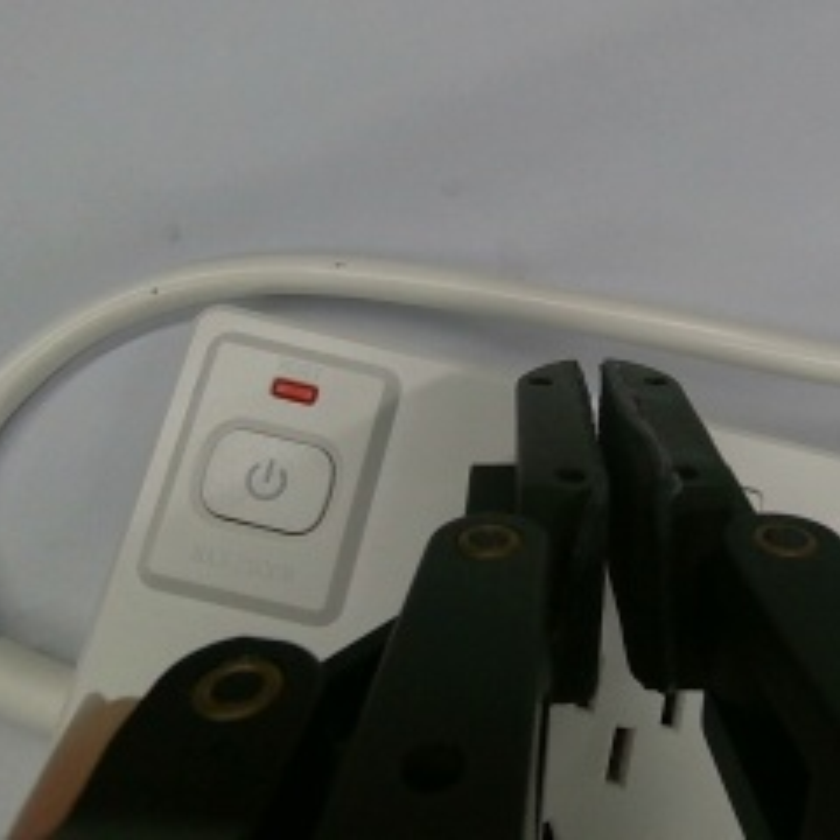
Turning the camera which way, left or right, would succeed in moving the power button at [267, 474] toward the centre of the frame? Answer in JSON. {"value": "left"}
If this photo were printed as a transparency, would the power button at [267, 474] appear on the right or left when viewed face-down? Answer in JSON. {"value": "right"}
